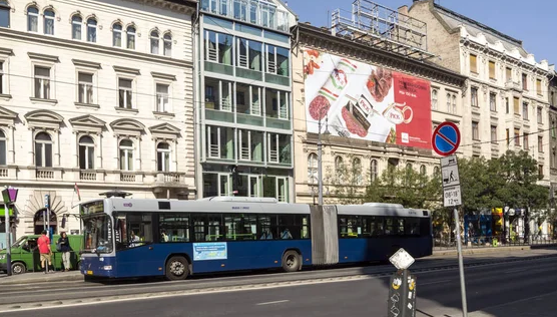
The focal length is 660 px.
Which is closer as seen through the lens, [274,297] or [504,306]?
[504,306]

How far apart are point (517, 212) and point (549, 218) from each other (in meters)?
2.89

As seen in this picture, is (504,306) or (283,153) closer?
(504,306)

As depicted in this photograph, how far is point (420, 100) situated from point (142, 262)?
37.7 meters

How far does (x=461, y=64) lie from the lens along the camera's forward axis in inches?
2377

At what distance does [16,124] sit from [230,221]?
1460cm

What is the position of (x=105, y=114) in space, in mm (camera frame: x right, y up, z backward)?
(-9534, 2404, -36254)

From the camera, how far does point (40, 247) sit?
84.5 feet

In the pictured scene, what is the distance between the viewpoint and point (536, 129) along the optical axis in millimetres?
71815

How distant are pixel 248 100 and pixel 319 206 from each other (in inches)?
654

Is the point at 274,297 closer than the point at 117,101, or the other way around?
the point at 274,297

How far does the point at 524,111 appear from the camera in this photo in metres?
70.2

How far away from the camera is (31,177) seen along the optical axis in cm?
3321

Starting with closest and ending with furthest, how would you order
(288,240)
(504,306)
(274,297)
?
(504,306)
(274,297)
(288,240)

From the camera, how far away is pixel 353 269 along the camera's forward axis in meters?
27.8

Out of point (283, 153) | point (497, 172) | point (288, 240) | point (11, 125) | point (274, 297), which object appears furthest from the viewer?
point (497, 172)

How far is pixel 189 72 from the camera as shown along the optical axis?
39.9 meters

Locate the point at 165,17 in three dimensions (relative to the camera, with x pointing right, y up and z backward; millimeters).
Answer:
(-6715, 8385, -39213)

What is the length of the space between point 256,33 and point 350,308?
31.7m

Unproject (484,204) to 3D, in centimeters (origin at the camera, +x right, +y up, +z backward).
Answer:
(1630, -361, -5232)

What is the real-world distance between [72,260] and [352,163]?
23.7m

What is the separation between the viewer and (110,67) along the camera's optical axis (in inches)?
1445

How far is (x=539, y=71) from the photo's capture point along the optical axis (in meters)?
72.5
